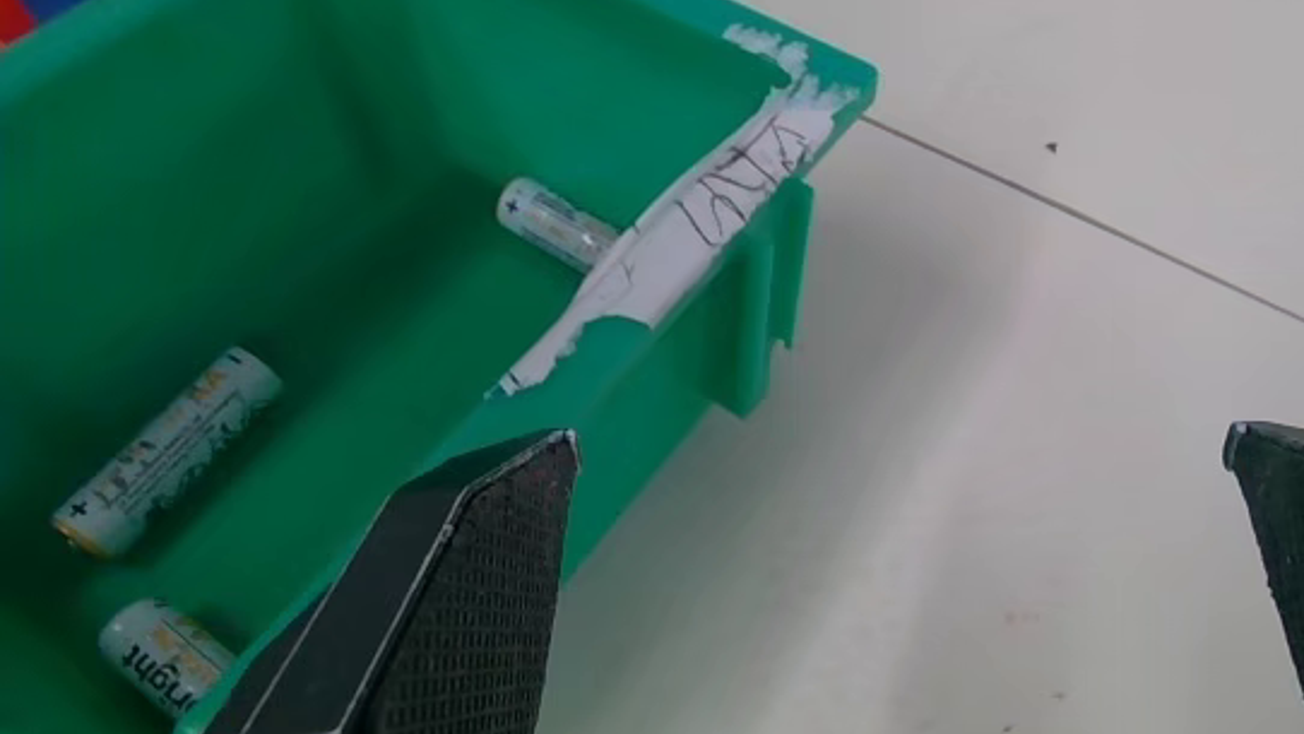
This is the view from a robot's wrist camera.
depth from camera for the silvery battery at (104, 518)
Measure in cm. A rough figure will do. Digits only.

20

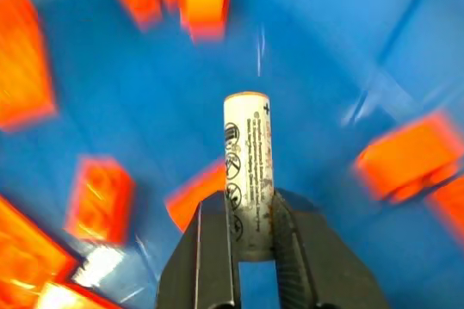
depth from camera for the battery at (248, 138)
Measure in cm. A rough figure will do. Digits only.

10

